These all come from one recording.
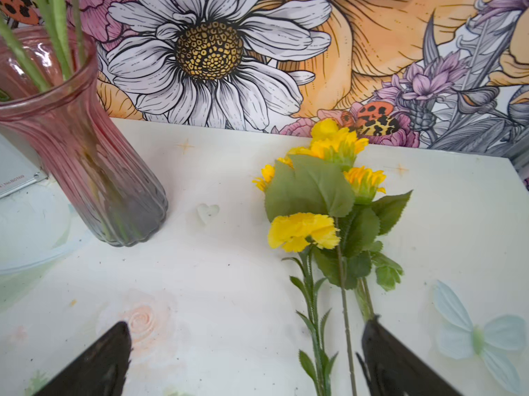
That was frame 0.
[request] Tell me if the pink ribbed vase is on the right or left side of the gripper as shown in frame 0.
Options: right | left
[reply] left
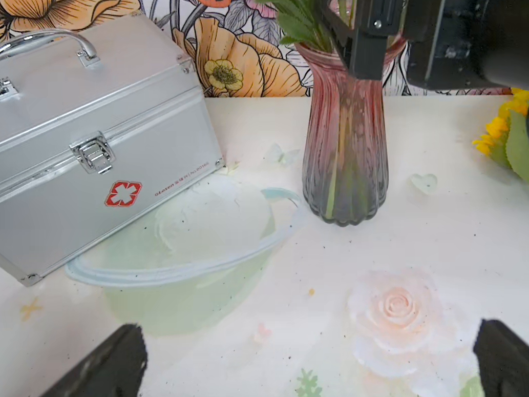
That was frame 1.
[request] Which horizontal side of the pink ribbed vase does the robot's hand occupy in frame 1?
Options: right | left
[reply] left
